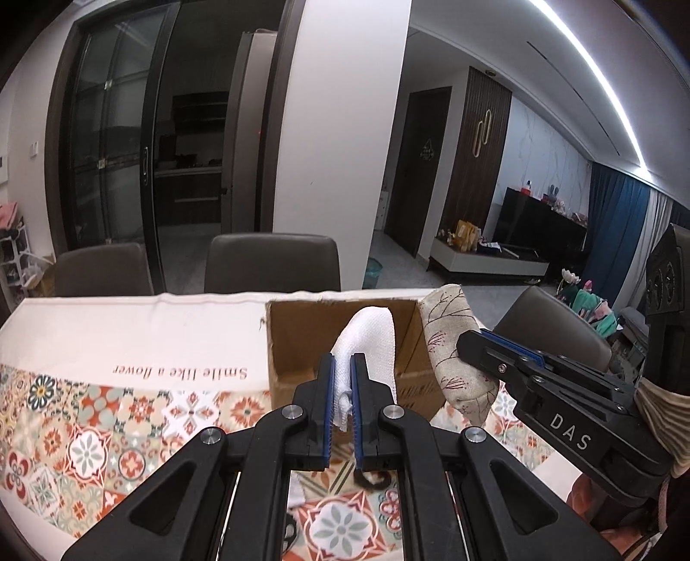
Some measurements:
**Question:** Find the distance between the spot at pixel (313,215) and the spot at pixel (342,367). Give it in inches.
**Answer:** 54.7 inches

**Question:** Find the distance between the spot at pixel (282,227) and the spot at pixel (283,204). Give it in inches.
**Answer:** 5.2 inches

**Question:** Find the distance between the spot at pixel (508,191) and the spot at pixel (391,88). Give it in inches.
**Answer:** 80.8 inches

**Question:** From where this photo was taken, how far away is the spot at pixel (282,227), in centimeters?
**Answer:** 141.1 centimeters

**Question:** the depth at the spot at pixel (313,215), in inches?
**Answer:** 56.1 inches

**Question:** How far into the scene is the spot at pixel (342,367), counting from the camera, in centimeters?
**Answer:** 12.4 centimeters

